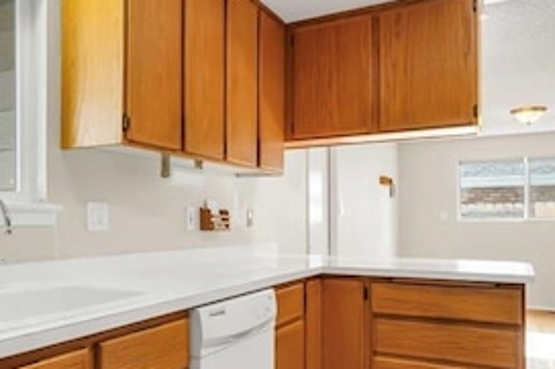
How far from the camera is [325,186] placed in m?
4.81

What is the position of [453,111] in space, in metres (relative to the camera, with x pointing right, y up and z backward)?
(0.82, 0.35, -2.88)

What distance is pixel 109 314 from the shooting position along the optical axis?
4.17 feet

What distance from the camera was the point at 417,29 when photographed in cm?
298

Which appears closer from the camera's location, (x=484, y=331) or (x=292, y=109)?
(x=484, y=331)

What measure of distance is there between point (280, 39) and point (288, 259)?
1.26m

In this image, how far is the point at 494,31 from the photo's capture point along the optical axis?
376cm

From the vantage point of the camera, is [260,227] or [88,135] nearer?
[88,135]

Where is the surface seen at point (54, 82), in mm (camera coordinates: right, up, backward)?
(-839, 380, -1938)

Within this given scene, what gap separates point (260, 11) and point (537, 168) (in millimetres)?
5999

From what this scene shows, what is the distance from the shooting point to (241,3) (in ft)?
9.02

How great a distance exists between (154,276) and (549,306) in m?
6.81

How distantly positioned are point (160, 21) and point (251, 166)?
3.28ft

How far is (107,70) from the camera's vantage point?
75.0 inches

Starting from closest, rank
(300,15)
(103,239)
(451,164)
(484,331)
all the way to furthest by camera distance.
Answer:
(103,239) → (484,331) → (300,15) → (451,164)

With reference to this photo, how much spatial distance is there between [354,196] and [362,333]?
10.0 ft

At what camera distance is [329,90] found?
3.17 m

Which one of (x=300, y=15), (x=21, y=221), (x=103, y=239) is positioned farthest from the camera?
(x=300, y=15)

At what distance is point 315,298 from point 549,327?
4629 millimetres

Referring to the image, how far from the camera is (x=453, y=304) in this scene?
263 centimetres

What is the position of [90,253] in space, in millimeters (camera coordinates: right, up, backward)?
(-740, -272, -2034)

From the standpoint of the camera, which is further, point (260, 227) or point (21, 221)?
point (260, 227)

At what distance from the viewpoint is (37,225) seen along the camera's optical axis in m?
1.80
